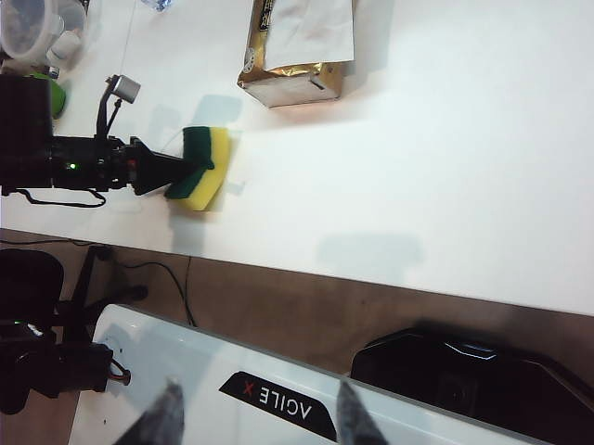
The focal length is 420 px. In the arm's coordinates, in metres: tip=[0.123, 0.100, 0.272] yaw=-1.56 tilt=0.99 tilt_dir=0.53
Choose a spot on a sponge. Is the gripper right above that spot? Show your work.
Sponge: at (205, 143)
Where the gripper would land: (513, 357)
Error right in the image: about -0.312 m
Error up in the image: about 0.231 m
Image right, in the arm's axes = (cos(yaw), sin(yaw)) = (cos(-1.56), sin(-1.56)) = (0.011, -1.000)
Image up, in the arm's axes = (-sin(yaw), cos(yaw)) = (1.000, 0.011)
Move = error right * image right + error up * image up = -0.312 * (0.011, -1.000) + 0.231 * (1.000, 0.011) = (0.228, 0.315) m
Goal = tip + move = (0.123, 0.100) + (0.228, 0.315) = (0.351, 0.415) m
Length of the move = sqrt(0.228^2 + 0.315^2) = 0.389 m
Lined up (within 0.02 m)? 0.389 >= 0.02, so no
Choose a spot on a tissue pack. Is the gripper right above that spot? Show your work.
Tissue pack: at (306, 82)
Where the gripper would land: (513, 357)
Error right in the image: about -0.145 m
Error up in the image: about 0.243 m
Image right, in the arm's axes = (cos(yaw), sin(yaw)) = (cos(-1.56), sin(-1.56)) = (0.011, -1.000)
Image up, in the arm's axes = (-sin(yaw), cos(yaw)) = (1.000, 0.011)
Move = error right * image right + error up * image up = -0.145 * (0.011, -1.000) + 0.243 * (1.000, 0.011) = (0.241, 0.148) m
Goal = tip + move = (0.123, 0.100) + (0.241, 0.148) = (0.364, 0.248) m
Length of the move = sqrt(0.241^2 + 0.148^2) = 0.283 m
Lined up (within 0.02 m)? 0.283 >= 0.02, so no
